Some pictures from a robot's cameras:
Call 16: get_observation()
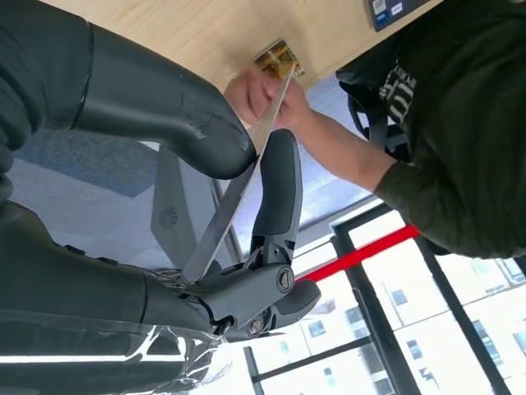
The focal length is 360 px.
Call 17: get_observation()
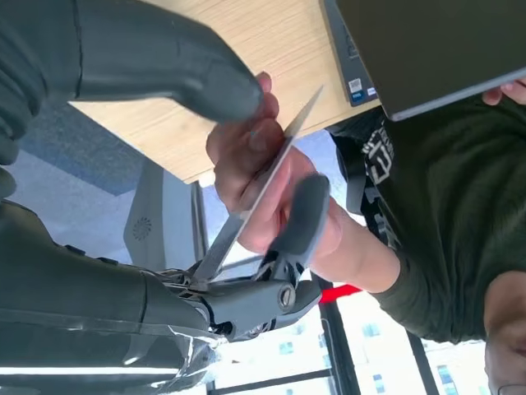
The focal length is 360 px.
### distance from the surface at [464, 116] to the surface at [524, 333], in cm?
They're about 36.1 cm apart.

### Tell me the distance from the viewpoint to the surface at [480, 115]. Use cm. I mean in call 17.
Somewhere near 62.6 cm.

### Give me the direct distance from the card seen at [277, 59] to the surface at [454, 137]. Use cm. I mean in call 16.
My estimate is 35.2 cm.

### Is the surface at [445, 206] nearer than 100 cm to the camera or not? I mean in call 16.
Yep

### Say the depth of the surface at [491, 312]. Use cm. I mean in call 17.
It's roughly 54.9 cm from the lens.

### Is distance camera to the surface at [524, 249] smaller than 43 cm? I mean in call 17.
Nope

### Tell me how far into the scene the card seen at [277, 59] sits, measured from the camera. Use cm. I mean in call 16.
It's roughly 50.7 cm from the lens.

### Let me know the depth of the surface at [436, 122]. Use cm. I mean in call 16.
Somewhere near 66.0 cm.

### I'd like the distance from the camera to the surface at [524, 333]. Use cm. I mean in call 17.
49.1 cm or so.

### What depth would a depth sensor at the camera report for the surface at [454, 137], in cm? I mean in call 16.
Estimated at 62.8 cm.

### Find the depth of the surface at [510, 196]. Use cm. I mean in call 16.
About 57.0 cm.

